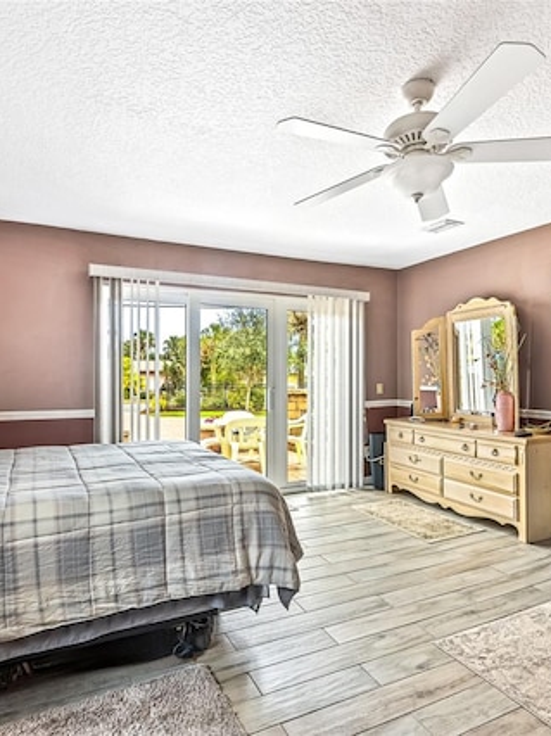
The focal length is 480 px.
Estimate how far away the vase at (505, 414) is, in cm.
392.2
